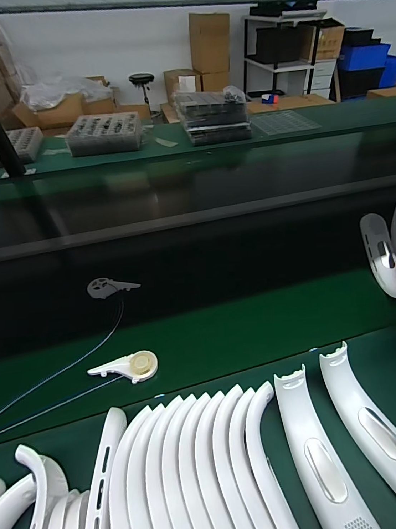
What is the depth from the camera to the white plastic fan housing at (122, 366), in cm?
40.6
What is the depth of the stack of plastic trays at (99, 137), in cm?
110.2
